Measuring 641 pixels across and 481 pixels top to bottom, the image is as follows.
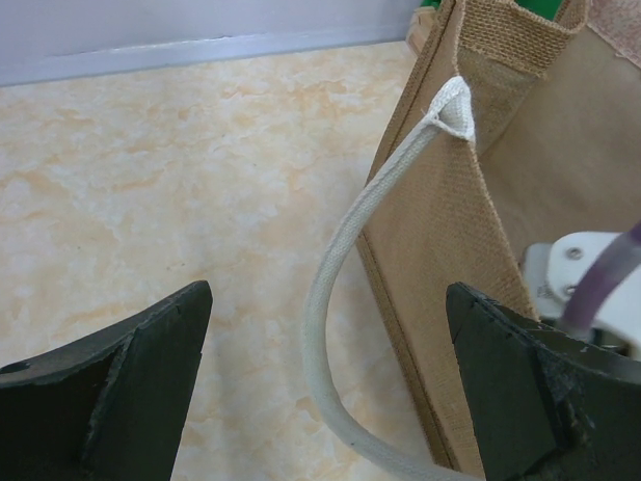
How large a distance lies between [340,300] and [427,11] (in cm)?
43.8

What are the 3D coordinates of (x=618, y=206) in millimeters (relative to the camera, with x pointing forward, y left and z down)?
(293, -220, -25)

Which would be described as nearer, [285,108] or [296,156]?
[296,156]

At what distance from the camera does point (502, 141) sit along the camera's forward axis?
0.364 m

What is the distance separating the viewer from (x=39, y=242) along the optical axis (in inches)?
15.81

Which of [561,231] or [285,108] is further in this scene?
[285,108]

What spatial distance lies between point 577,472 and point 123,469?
9.1cm

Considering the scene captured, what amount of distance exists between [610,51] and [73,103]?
54.5 cm

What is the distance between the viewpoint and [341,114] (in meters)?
0.525

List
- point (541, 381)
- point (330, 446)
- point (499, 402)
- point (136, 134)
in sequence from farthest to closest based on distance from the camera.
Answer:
point (136, 134)
point (330, 446)
point (499, 402)
point (541, 381)

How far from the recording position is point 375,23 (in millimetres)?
615

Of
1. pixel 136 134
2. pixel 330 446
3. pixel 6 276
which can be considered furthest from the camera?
pixel 136 134

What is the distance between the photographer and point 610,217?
0.991 ft

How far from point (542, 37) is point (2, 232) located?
0.487 meters

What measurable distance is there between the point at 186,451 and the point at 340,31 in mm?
575

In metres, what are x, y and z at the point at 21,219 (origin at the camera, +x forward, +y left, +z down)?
(0.412, 0.304, -0.021)

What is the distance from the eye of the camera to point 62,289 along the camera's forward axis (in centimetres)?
38.0

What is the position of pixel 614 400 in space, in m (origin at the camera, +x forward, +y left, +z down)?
(0.061, -0.045, 0.025)

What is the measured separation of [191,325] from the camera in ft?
0.428

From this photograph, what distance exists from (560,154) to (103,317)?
1.367 feet

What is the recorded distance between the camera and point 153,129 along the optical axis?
1.592 ft

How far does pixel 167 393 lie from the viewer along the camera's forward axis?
11.1 cm

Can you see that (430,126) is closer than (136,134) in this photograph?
Yes
